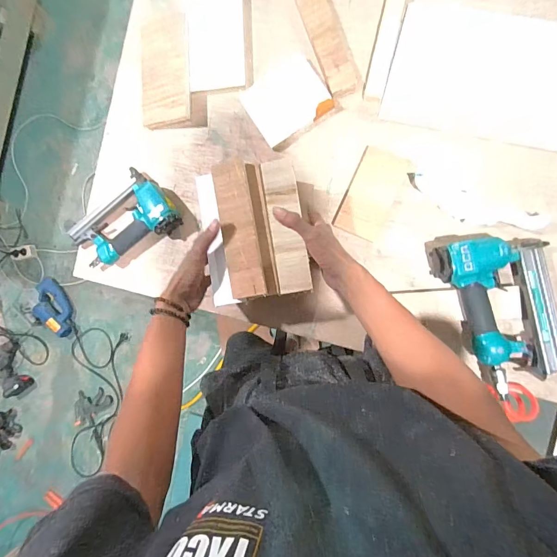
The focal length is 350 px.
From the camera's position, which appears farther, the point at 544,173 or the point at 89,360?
the point at 89,360

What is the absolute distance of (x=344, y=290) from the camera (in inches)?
19.22

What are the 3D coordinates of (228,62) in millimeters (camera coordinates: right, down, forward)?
(-93, -404, 662)

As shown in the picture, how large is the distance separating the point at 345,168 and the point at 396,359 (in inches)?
14.20

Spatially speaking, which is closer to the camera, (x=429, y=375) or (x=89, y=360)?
(x=429, y=375)

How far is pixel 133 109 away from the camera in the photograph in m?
0.703

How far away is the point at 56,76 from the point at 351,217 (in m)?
2.084

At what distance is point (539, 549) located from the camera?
0.653ft

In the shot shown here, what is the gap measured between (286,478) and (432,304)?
41.2 cm

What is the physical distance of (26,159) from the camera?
180.1 cm

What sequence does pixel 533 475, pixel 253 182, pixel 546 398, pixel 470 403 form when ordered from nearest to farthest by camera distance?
pixel 533 475 → pixel 470 403 → pixel 253 182 → pixel 546 398

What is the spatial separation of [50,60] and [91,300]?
4.178ft

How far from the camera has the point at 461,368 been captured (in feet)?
1.233

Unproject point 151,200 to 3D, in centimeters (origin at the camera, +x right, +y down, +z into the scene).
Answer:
(-23.0, -14.2, 64.2)

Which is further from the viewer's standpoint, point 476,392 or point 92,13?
point 92,13

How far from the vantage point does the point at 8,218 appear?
1834mm

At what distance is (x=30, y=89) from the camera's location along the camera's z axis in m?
1.845

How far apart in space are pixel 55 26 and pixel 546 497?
2.471 m

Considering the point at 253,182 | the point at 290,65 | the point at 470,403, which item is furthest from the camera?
the point at 290,65

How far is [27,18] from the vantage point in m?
1.600

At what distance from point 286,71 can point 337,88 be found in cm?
10.2

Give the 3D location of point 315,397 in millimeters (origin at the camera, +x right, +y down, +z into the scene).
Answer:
(44, 140, 414)

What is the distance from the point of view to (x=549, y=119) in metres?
0.590
